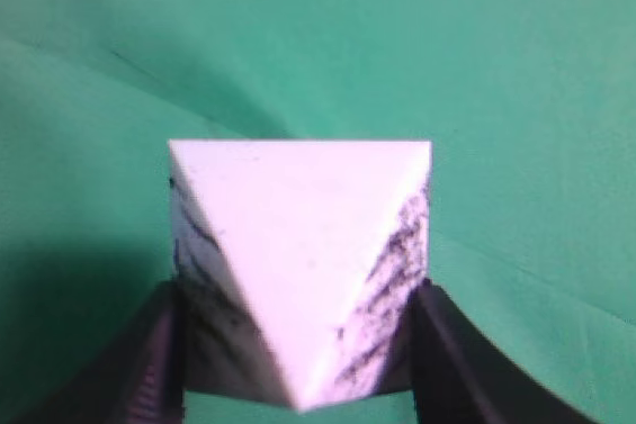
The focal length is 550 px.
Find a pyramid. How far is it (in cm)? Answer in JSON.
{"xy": [302, 234], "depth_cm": 10.5}
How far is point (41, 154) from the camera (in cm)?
23.9
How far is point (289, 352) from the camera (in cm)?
9.3
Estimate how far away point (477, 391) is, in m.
0.08
